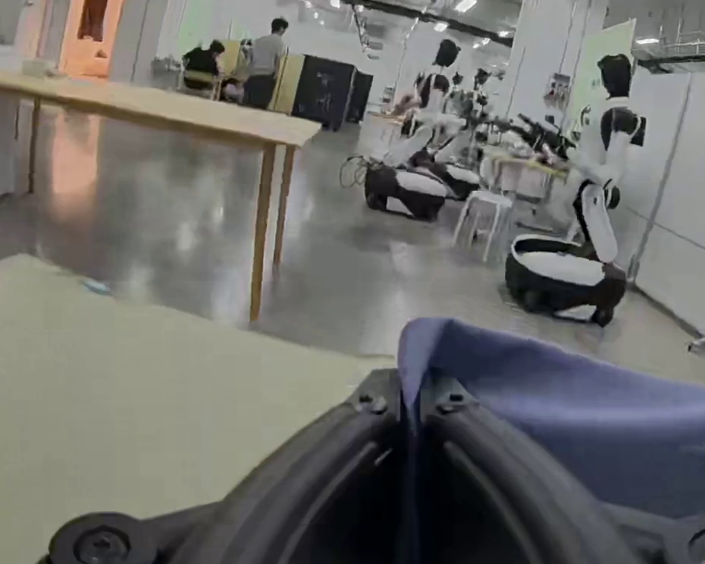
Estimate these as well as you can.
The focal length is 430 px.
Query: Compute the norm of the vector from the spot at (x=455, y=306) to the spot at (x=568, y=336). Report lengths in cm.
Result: 63.0
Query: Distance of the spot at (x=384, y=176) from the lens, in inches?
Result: 135.2
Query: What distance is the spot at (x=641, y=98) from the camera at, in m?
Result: 2.889
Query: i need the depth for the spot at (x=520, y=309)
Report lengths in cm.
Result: 232.1
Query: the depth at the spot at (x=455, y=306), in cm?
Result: 222.7
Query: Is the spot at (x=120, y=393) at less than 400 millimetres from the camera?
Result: no
